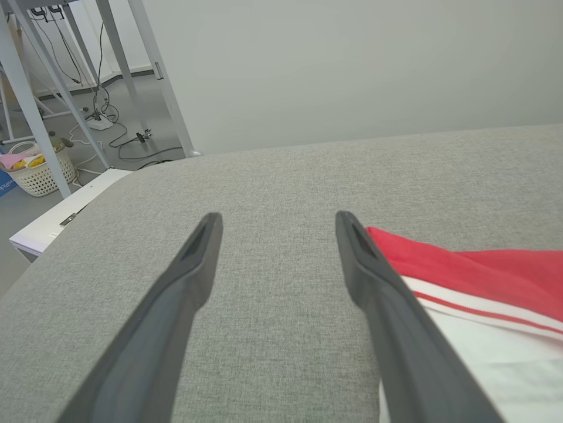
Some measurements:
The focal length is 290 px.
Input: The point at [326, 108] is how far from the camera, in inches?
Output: Looks like 23.4 inches.
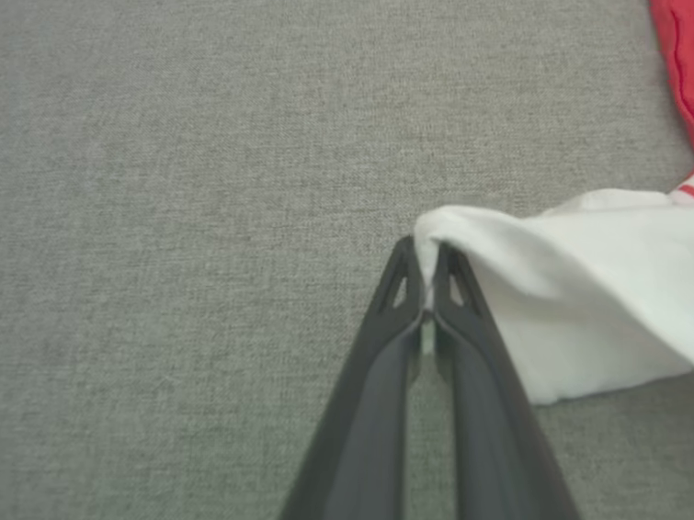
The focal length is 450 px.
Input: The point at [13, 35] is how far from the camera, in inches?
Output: Looks like 9.1 inches.
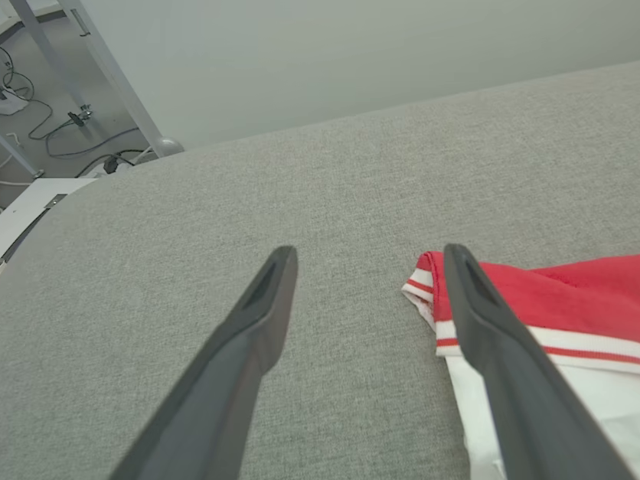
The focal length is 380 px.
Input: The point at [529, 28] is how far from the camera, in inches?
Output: Looks like 19.9 inches.
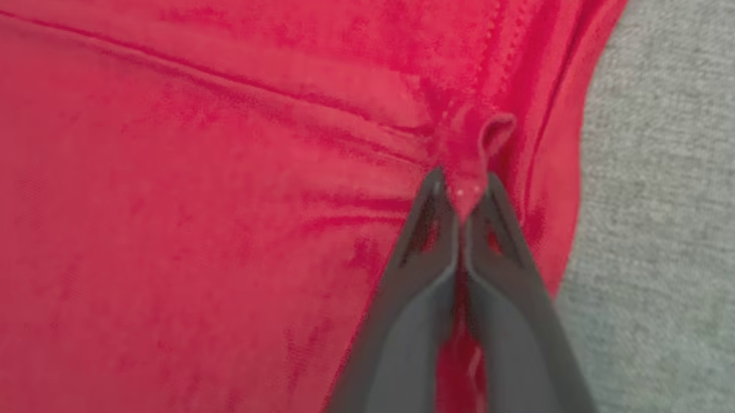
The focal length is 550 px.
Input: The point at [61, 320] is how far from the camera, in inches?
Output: Looks like 4.8 inches.
